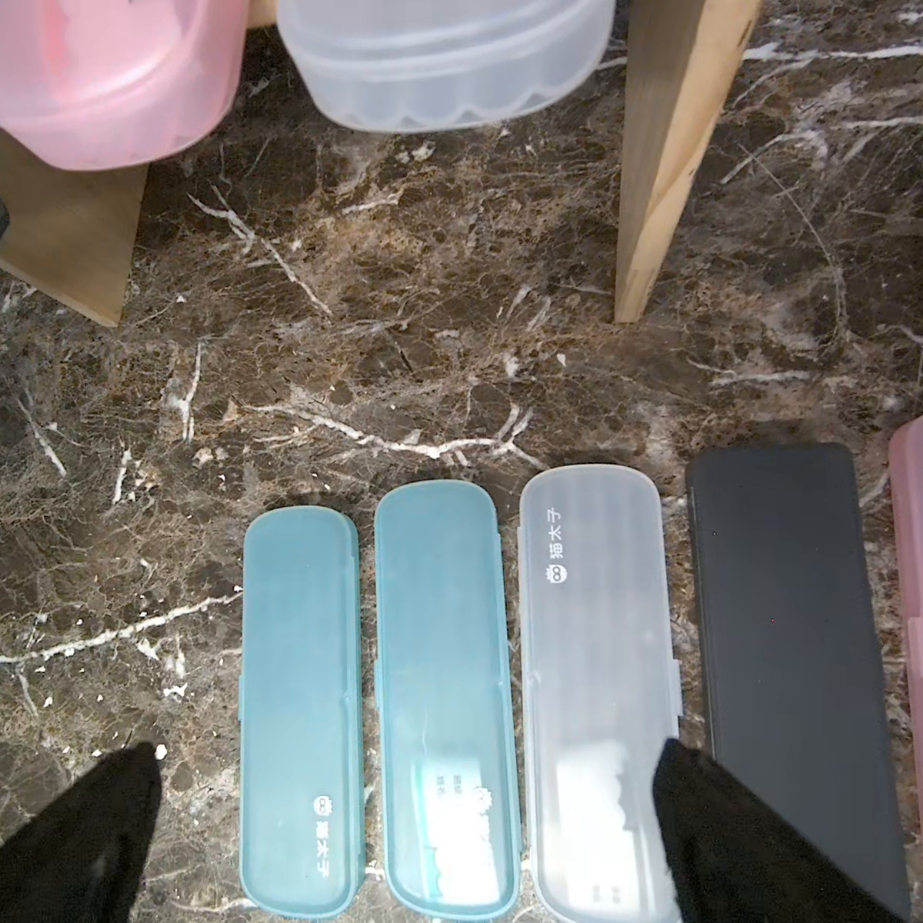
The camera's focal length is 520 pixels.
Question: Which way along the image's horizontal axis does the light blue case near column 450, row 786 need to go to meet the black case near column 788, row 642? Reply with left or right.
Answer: Right

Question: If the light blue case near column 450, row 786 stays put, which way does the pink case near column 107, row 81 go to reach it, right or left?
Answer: Right

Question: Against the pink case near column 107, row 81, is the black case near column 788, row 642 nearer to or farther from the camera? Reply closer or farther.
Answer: Farther

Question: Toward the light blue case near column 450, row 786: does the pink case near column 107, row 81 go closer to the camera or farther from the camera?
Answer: Farther

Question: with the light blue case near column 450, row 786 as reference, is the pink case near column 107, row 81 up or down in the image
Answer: Up

